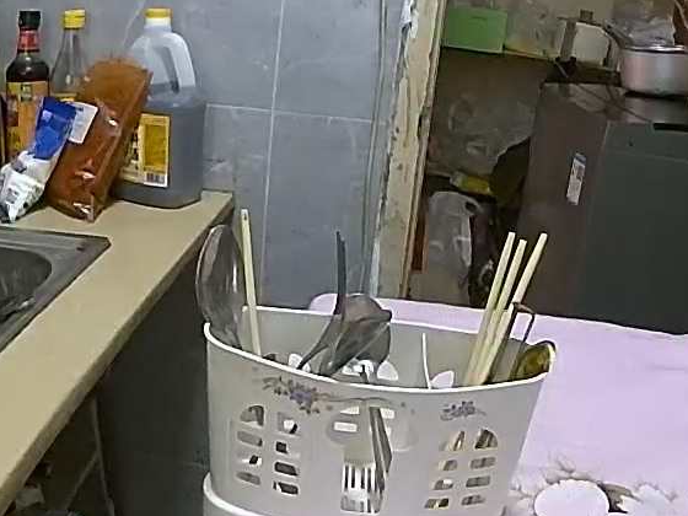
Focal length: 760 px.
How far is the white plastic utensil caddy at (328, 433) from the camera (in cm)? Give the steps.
Physical size ≈ 17.6 cm
Endpoints: (209, 422), (519, 451)
Apparent size = √((519 - 209)² + (451 - 422)²) = 311 px
Depth = focal length · physical size / apparent size = 760 · 17.6 / 311 = 43.0 cm
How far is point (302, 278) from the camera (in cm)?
108.4
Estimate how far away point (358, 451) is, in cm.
39.8
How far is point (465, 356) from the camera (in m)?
0.452
